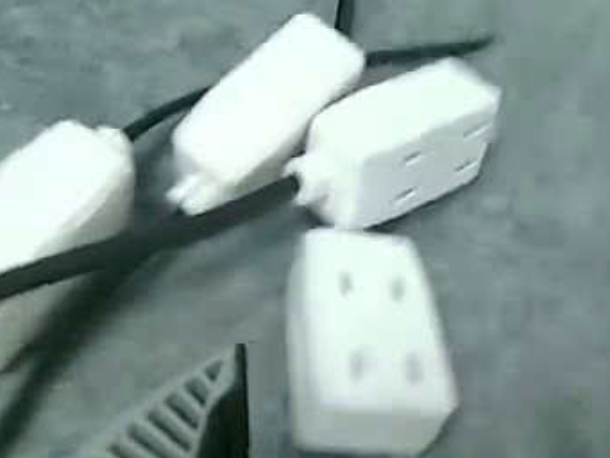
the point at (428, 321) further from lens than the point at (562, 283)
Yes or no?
no
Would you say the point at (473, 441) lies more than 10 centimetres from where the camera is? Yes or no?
yes
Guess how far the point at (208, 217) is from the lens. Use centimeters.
~17 centimetres
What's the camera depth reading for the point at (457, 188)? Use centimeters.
~22 centimetres
